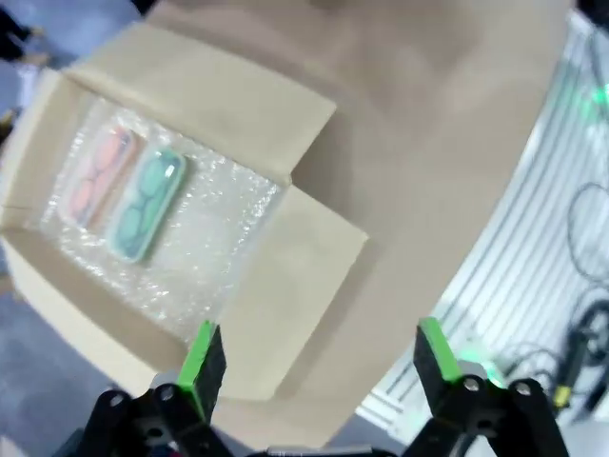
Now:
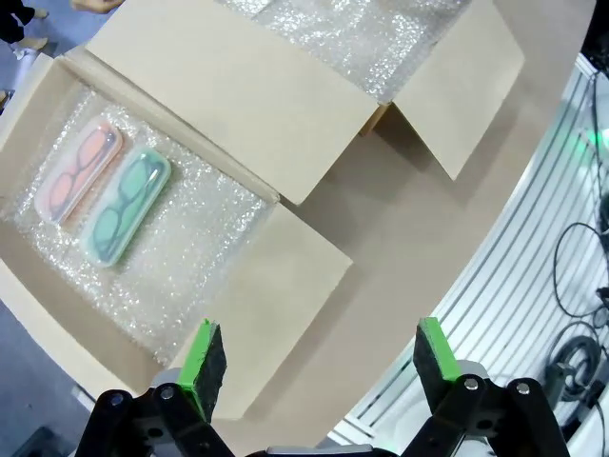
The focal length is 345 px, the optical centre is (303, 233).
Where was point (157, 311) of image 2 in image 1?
[185, 300]
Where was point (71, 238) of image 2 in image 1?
[97, 239]
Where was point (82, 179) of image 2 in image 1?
[101, 183]
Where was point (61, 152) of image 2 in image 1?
[78, 160]
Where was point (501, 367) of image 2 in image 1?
[524, 335]
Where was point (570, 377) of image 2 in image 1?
[593, 342]
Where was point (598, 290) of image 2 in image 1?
out of view
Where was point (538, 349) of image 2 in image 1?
[559, 315]
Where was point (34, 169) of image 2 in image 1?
[54, 178]
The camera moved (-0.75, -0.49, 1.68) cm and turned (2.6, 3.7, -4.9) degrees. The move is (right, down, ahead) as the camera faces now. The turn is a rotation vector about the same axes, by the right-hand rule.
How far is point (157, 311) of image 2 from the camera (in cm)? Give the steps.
In image 1: (185, 300)
Lens distortion: too large to triangulate
Depth by eye ≈ 40.6 cm
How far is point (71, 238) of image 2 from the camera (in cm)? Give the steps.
In image 1: (97, 239)
Lens distortion: too large to triangulate
Depth by eye ≈ 40.6 cm
